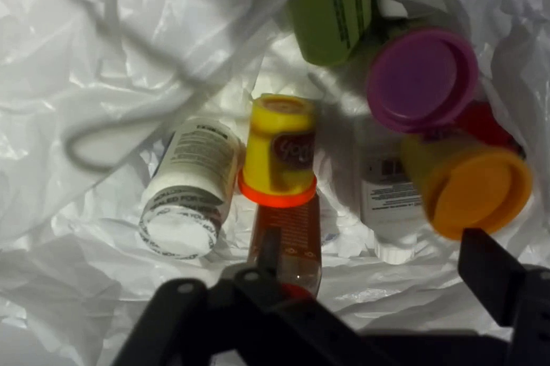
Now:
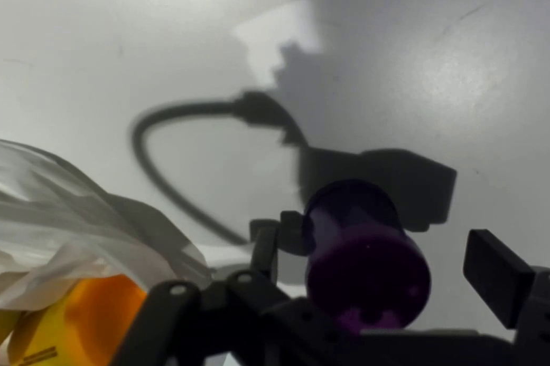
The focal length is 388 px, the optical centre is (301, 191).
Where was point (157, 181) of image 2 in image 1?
out of view
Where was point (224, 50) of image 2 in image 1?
out of view
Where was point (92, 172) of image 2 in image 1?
out of view
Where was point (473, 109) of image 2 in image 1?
out of view
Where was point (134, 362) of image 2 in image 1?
on the gripper
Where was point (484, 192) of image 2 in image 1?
out of view
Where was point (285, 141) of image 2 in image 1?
out of view
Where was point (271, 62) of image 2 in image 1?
out of view
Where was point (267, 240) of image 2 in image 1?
on the gripper
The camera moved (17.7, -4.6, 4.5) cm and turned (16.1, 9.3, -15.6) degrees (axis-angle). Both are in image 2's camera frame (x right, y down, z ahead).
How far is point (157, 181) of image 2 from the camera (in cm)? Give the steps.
In image 1: out of view, so can't triangulate
Depth ≈ 18.0 cm
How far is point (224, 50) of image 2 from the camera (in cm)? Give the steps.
In image 1: out of view, so can't triangulate
Depth ≈ 15.7 cm
